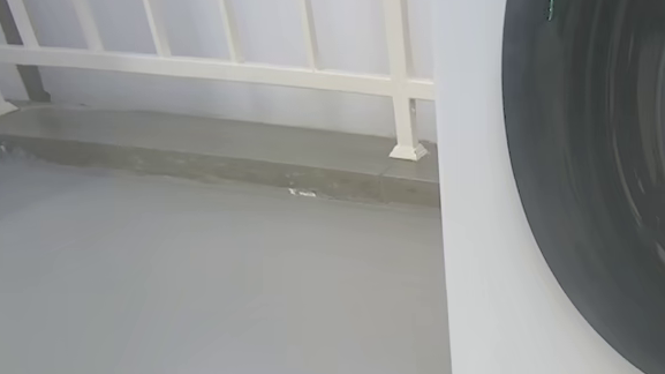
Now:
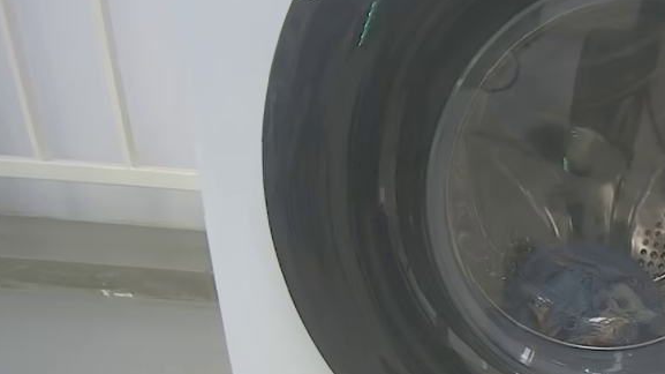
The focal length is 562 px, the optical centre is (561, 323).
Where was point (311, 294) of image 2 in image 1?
[527, 184]
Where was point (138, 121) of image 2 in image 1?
[321, 24]
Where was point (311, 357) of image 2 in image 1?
[514, 250]
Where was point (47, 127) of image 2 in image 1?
[242, 31]
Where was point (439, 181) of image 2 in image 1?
[662, 67]
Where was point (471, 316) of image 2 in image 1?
out of view
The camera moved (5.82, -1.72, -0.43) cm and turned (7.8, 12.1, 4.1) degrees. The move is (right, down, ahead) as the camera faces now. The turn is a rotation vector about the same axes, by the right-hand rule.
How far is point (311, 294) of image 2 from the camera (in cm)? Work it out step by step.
Match in image 1: (527, 184)
Lens distortion: small
Without the rotation = (527, 184) rotated by (-7.8, -12.1, -4.1) degrees = (399, 267)
Shift in x = 399 - 311 = 88 px
Pixels from centre = 399 - 561 = -162 px
Depth = (focal length × move right - pixels from centre × move ahead) / shift = (562 × 5.82 - (-162) × (-0.43)) / 88 = (3270.84 - 69.66) / 88 = 3201.18 / 88 = 36.4 cm
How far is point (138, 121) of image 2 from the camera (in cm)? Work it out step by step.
Match in image 1: (321, 24)
Lens distortion: too large to triangulate
Depth ≈ 95.3 cm
